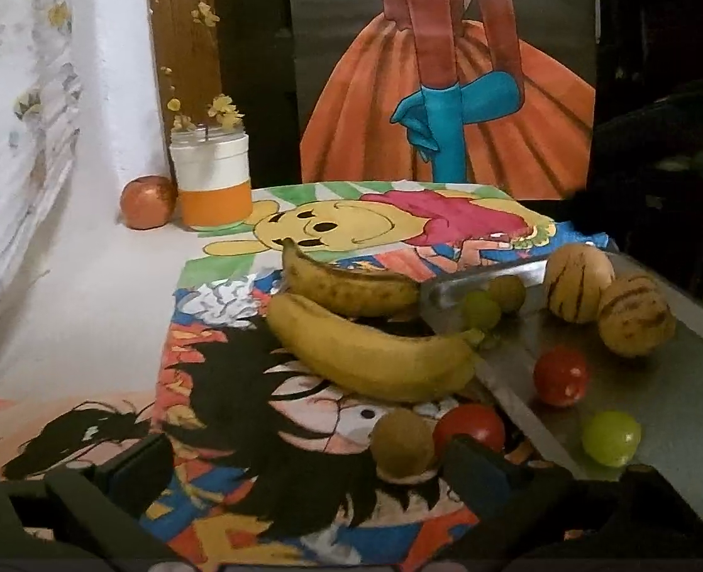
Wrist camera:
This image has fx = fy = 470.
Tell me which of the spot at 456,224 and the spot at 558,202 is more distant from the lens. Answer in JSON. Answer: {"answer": "spot at 558,202"}
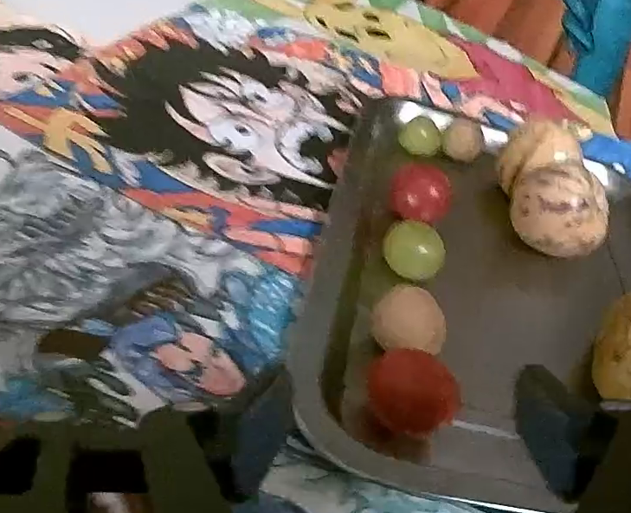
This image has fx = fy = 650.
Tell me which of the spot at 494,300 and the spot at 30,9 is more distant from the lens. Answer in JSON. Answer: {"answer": "spot at 30,9"}
